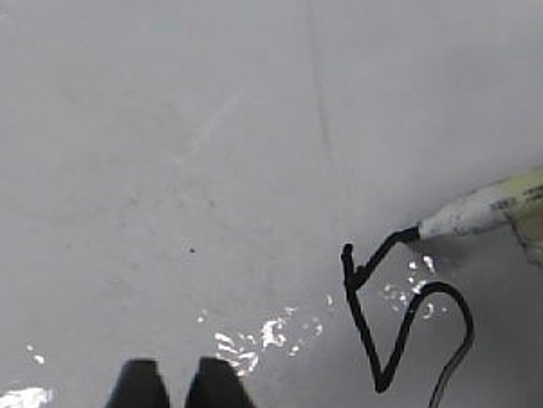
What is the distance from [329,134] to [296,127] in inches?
0.59

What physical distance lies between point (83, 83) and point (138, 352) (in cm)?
8.4

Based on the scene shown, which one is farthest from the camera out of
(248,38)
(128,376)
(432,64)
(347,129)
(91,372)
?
(432,64)

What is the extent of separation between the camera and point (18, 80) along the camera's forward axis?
25.8cm

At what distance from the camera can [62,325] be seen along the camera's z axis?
0.25 metres

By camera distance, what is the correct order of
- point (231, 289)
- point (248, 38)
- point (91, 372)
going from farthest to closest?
1. point (248, 38)
2. point (231, 289)
3. point (91, 372)

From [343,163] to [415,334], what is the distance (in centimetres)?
6.8

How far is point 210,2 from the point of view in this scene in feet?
1.00

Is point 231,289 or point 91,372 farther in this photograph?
point 231,289

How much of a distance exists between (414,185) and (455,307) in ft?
0.16

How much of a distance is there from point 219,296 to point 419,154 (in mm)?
112

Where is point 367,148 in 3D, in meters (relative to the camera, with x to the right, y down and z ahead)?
(0.036, -0.021, 0.338)

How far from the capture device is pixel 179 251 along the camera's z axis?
0.922 feet

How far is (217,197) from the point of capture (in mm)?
294

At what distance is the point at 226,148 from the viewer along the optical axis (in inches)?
11.78

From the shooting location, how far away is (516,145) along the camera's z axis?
390 mm

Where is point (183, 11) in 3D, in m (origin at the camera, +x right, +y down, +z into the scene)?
(-0.030, -0.065, 0.298)

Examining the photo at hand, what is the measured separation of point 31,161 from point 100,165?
2.2cm

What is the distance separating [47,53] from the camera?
0.870 feet

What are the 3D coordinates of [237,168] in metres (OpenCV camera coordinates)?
(-0.012, -0.012, 0.301)

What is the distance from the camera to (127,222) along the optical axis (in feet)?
0.89

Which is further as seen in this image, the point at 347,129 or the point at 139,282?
the point at 347,129

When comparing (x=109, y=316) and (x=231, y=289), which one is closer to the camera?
(x=109, y=316)
